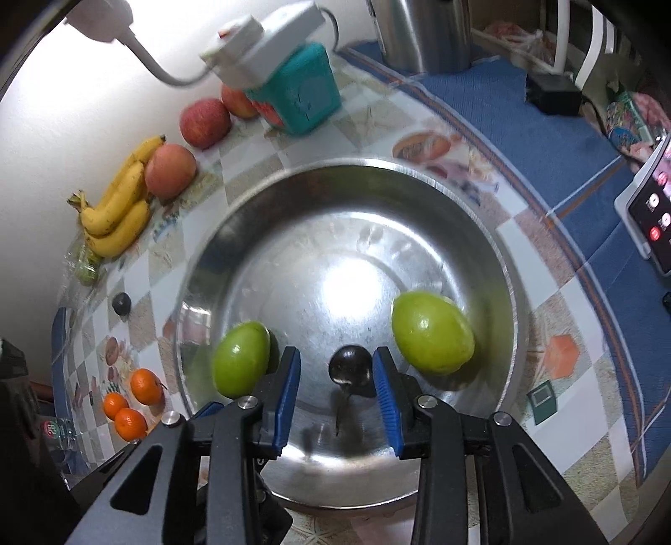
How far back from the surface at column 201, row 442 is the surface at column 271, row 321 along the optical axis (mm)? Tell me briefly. Roughly 125 mm farther from the camera.
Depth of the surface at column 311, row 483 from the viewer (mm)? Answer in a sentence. It's roughly 129 mm from the lens.
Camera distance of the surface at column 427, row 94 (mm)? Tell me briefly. Estimated at 206 mm.
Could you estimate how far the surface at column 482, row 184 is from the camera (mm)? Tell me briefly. Roughly 163 mm.
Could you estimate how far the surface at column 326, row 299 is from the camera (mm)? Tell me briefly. 178 mm or so.
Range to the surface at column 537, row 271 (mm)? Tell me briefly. Somewhere near 135 mm.
